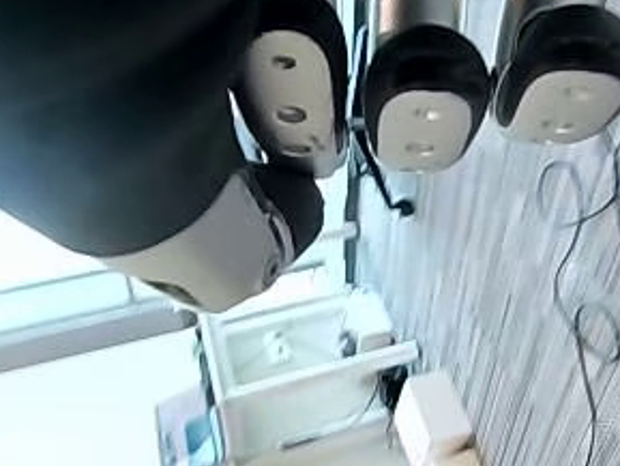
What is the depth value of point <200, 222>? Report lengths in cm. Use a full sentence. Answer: Point <200, 222> is at a depth of 15.3 centimeters.
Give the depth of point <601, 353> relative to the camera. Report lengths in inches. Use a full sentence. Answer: Point <601, 353> sits 49.7 inches from the camera.
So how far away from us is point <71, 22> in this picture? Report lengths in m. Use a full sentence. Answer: Seen from the camera, point <71, 22> lies at a depth of 0.083 meters.
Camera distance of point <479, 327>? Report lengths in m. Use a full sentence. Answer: The distance between the lens and point <479, 327> is 1.799 meters.
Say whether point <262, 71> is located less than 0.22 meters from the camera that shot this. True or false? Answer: True
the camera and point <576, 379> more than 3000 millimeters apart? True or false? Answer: False
